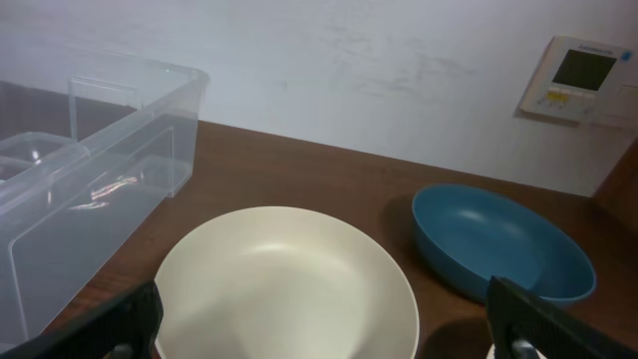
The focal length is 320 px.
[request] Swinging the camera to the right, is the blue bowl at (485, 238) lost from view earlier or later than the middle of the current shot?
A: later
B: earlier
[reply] A
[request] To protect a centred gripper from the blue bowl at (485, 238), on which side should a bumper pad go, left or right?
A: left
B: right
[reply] B
